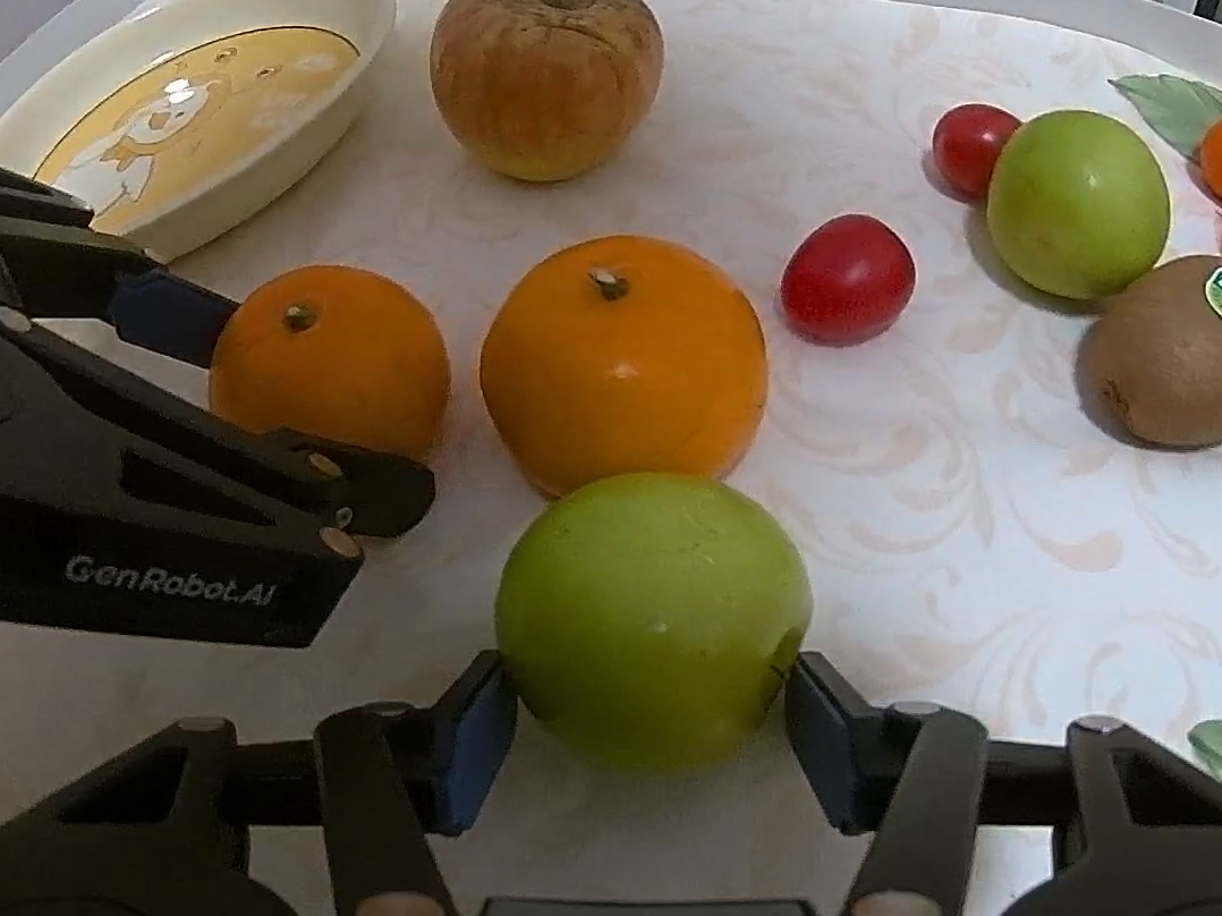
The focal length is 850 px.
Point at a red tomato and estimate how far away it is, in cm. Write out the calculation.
Location: (846, 287)
Endpoints: (803, 241), (888, 326)
Apparent size = sqrt((888 - 803)**2 + (326 - 241)**2) = 120 px
True size ~ 3.0 cm
Distance from the camera = focal length * true size / apparent size = 850 * 3.0 / 120 = 21.2 cm
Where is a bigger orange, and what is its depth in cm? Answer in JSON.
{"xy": [625, 354], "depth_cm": 15.8}
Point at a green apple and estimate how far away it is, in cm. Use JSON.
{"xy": [656, 599], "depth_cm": 11.9}
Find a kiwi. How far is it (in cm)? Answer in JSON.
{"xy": [1186, 358], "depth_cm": 17.0}
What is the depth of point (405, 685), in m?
0.17
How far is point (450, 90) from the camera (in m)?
0.22
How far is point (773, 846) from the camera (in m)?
0.15
